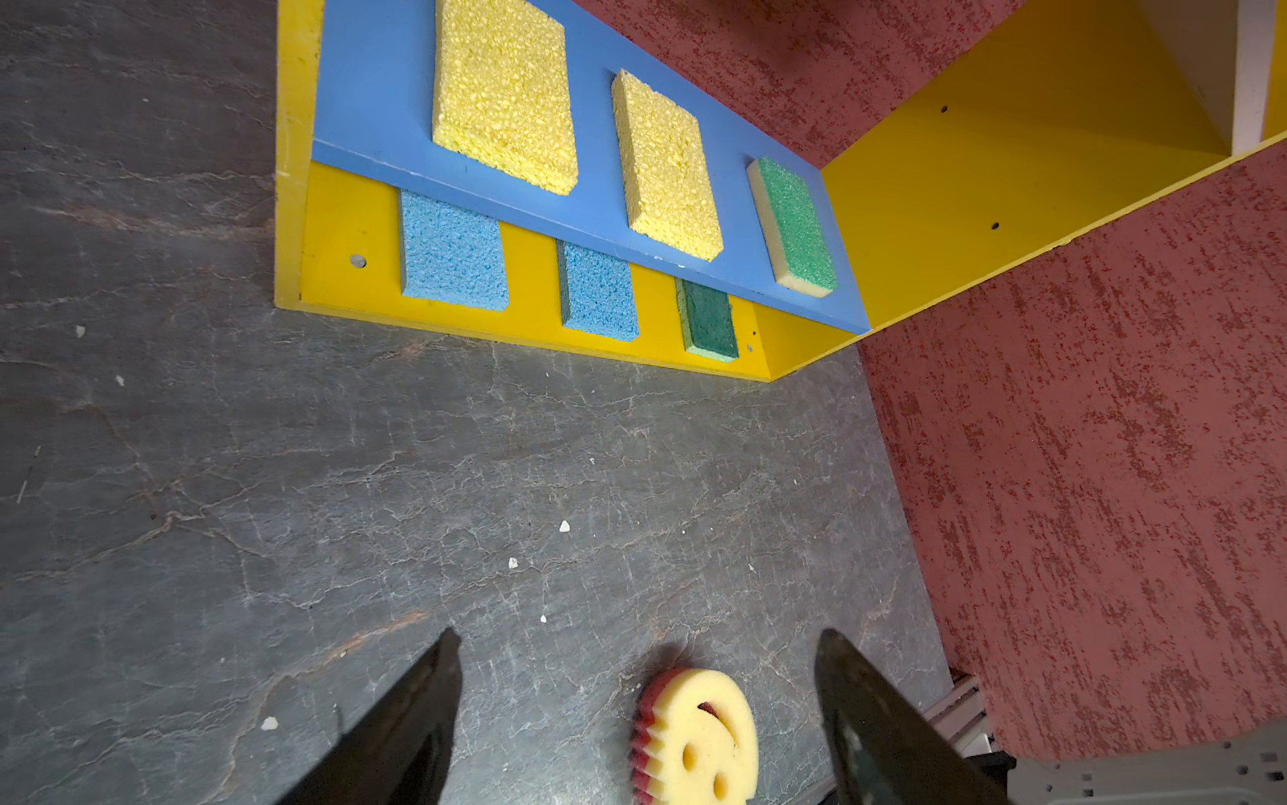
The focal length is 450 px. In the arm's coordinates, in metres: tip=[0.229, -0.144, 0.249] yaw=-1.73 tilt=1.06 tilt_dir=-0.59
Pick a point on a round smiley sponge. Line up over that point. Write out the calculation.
Round smiley sponge: at (694, 728)
Where the gripper would land: (391, 645)
Gap right in the image ≈ 0.205 m
Gap up in the image ≈ -0.053 m
Image right, in the arm's axes = (cos(yaw), sin(yaw)) = (cos(-1.73), sin(-1.73)) = (-0.159, -0.987)
Image up, in the arm's axes = (-sin(yaw), cos(yaw)) = (0.987, -0.159)
Move = gap right · image right + gap up · image up = 0.205 · (-0.159, -0.987) + (-0.053) · (0.987, -0.159) = (-0.085, -0.194) m
Target = tip + move = (0.229, -0.144) + (-0.085, -0.194) = (0.144, -0.338) m
Length of the move = √((-0.085)² + (-0.194)²) = 0.212 m
Lined up to begin with (within 0.02 m)? 0.212 ≥ 0.02, so no
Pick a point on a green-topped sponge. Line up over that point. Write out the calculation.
Green-topped sponge: at (784, 202)
Where the gripper would land: (391, 645)
Gap right in the image ≈ 0.220 m
Gap up in the image ≈ 0.329 m
Image right, in the arm's axes = (cos(yaw), sin(yaw)) = (cos(-1.73), sin(-1.73)) = (-0.159, -0.987)
Image up, in the arm's axes = (-sin(yaw), cos(yaw)) = (0.987, -0.159)
Move = gap right · image right + gap up · image up = 0.220 · (-0.159, -0.987) + 0.329 · (0.987, -0.159) = (0.290, -0.269) m
Target = tip + move = (0.229, -0.144) + (0.290, -0.269) = (0.519, -0.413) m
Length of the move = √(0.290² + (-0.269)²) = 0.396 m
Lined up to begin with (within 0.02 m)? 0.396 ≥ 0.02, so no
